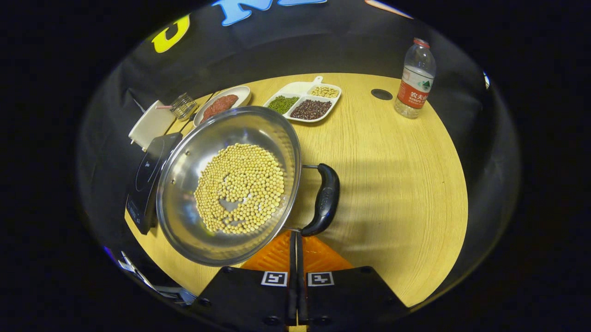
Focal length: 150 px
**Question:** What's the straight distance from the shiny steel pot at column 184, row 184 over to the point at column 378, row 75?
**Answer:** About 64.5 centimetres apart.

**Question:** What's the straight distance from the point at column 415, row 151 over to the round pale-wood table at column 406, row 184?
**Answer:** About 7.9 centimetres apart.

**Question:** What's the straight distance from the point at column 230, row 90 over to the point at column 384, row 250?
**Answer:** About 61.8 centimetres apart.

**Question:** What's the straight distance from the point at column 316, row 269 over to the point at column 205, row 238?
**Answer:** About 19.7 centimetres apart.

**Question:** depth from camera for the shiny steel pot at column 184, row 184
**Answer:** That's 23.8 centimetres.

**Question:** distance from camera to the round pale-wood table at column 406, row 184?
**Answer:** 17.7 centimetres, roughly.

**Question:** What depth does the camera see the point at column 390, row 103 at?
**Answer:** Estimated at 26.3 centimetres.

**Question:** the depth at the point at column 205, row 238?
**Answer:** The depth is 18.1 centimetres.

